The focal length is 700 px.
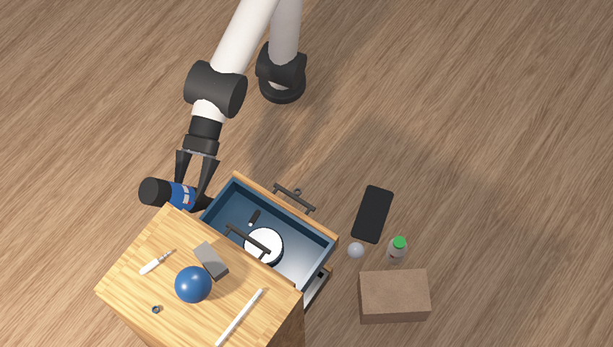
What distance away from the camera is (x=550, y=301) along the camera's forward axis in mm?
1723

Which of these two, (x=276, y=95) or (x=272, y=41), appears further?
(x=276, y=95)

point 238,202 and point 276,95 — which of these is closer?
point 238,202

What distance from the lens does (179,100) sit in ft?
6.496

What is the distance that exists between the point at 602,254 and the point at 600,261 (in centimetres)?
1.9

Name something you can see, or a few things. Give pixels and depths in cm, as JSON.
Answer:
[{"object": "phone", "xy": [372, 214], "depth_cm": 181.7}, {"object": "plug", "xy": [153, 264], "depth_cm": 128.9}]

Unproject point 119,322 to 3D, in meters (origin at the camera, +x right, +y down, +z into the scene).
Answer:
(-0.454, 0.363, 1.707)

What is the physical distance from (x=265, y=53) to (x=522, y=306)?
0.919 meters

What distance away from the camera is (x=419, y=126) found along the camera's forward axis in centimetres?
193.9

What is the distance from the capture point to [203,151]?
1541 mm

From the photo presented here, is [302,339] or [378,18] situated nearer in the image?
[302,339]

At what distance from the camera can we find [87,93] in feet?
6.537

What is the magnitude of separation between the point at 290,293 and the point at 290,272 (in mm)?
194

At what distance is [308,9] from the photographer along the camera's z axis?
2.117 m

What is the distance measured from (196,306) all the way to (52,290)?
0.645 m

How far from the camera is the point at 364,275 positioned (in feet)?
5.418

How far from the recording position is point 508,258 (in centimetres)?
177.2

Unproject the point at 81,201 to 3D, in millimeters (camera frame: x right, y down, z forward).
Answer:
(-592, 73, 1847)
